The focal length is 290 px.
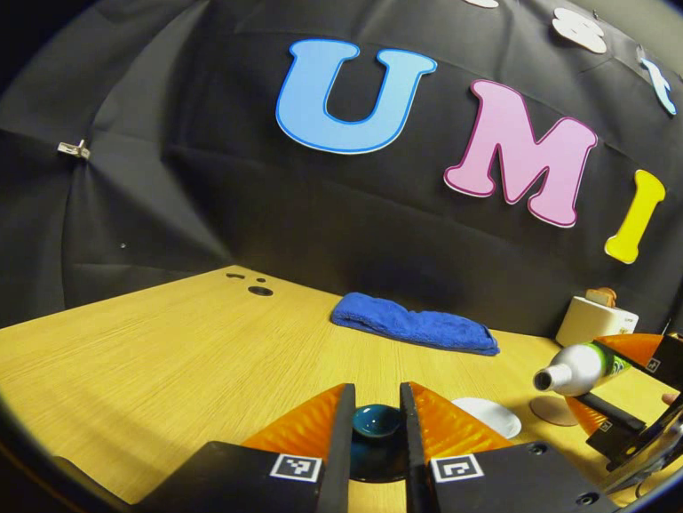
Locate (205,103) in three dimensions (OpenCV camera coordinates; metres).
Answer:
(-0.357, -0.425, 0.549)

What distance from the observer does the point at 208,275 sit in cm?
59.2

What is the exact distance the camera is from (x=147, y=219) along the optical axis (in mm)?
574

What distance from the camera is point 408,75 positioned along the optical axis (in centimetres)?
50.9

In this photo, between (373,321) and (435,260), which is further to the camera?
(435,260)

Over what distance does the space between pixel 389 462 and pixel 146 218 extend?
727 millimetres

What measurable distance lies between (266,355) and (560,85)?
3.152ft

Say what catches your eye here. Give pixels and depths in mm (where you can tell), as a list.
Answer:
- uncapped bottle [578, 369]: 163 mm
- round coaster [552, 411]: 245 mm
- dark teal teacup lid [376, 421]: 111 mm
- small white box [597, 319]: 452 mm
- wooden table [121, 372]
- folded blue towel [415, 325]: 535 mm

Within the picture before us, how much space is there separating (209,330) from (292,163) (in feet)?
1.43

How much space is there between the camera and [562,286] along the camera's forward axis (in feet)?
1.89

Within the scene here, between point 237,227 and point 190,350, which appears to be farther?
point 237,227

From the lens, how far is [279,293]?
60.3 cm

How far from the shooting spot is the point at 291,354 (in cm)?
34.9

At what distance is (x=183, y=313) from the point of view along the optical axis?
367 millimetres

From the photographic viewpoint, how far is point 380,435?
0.10 m

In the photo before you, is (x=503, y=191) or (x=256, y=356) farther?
(x=503, y=191)

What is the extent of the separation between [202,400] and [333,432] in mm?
182

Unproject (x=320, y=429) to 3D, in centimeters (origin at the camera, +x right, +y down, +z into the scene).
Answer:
(-1.1, 7.7, 9.2)
